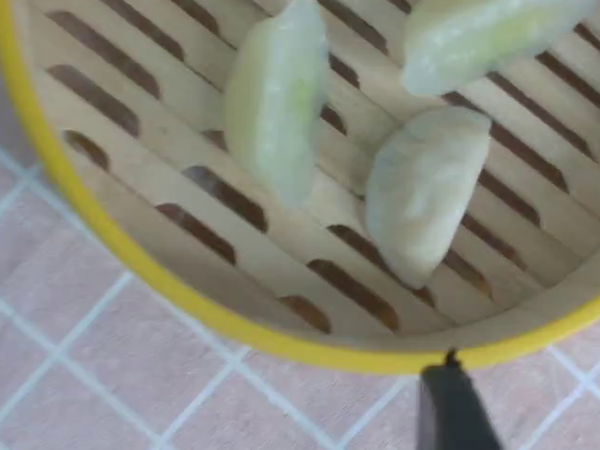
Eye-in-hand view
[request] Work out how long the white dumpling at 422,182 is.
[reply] Best guess, 2.1 inches.
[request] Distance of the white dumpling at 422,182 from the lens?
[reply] Estimated at 10.1 inches.
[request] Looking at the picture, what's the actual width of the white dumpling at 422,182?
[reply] I'd estimate 1.2 inches.
